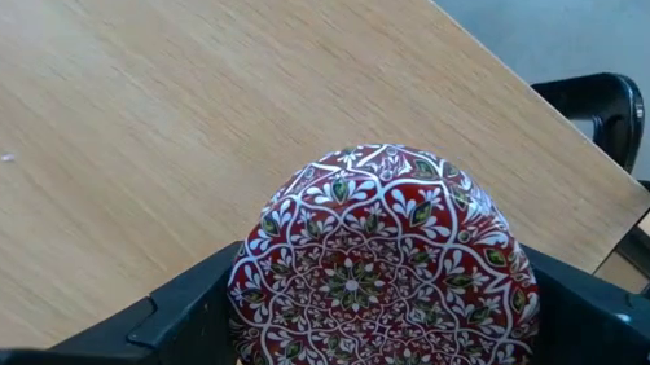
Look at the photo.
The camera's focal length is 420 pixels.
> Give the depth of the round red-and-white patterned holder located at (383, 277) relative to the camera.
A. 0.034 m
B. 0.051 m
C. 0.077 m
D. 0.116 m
C.
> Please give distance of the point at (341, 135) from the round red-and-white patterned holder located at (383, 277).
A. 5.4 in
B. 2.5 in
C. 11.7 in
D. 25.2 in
B.
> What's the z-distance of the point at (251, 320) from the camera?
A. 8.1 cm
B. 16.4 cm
A.
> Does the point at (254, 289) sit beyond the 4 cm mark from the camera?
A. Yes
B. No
A.
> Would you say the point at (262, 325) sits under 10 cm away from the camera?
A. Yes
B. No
A.
